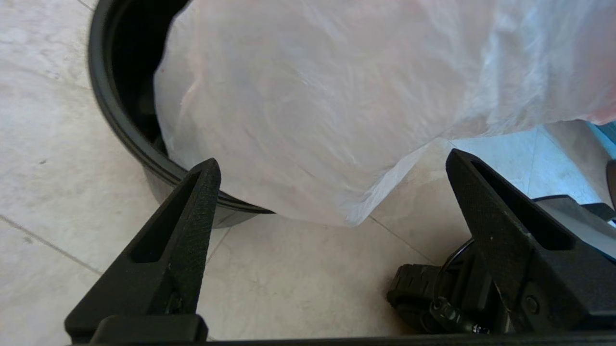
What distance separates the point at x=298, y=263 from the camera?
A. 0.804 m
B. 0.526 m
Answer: B
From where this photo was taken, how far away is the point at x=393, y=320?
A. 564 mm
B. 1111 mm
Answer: A
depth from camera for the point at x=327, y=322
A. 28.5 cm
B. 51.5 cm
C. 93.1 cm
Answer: B
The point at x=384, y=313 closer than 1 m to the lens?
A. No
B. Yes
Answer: B
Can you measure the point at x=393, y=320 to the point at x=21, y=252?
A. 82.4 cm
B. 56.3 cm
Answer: B
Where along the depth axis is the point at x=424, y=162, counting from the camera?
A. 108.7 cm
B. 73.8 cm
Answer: B
